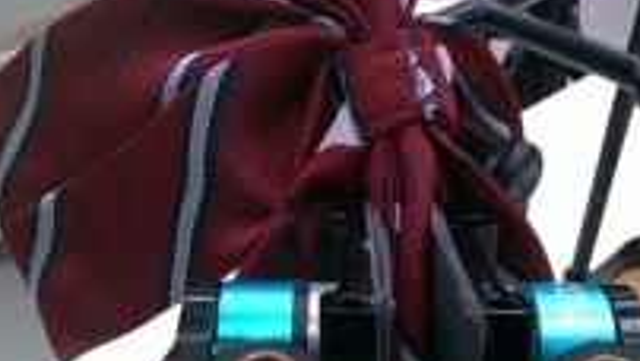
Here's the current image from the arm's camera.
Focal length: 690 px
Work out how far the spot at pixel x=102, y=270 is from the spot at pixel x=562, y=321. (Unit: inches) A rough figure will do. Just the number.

3

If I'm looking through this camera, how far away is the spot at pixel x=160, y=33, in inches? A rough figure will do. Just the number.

4

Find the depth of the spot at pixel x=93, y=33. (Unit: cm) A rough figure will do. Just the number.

11

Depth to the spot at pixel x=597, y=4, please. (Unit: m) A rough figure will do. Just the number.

2.34

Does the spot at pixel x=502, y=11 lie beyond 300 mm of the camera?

No.

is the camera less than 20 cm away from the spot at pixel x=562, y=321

Yes.

